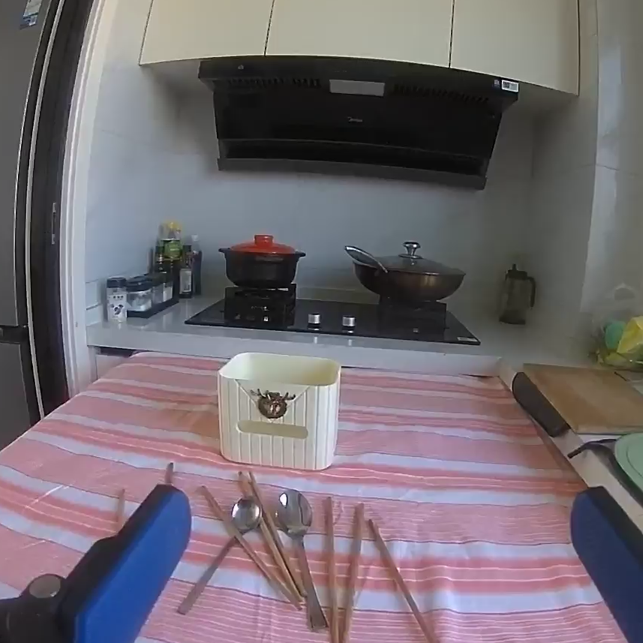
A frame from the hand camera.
Depth estimate for the pot at pixel column 409, row 277, please. (in cm) Round it.
About 118 centimeters

Hey, how wide's the cream utensil caddy at pixel column 275, row 402 (cm)? Round it.
About 16 centimeters

How far does the cutting board at pixel column 596, row 402 sit from the cream utensil caddy at pixel column 275, row 402 (cm)? Round it.
About 54 centimeters

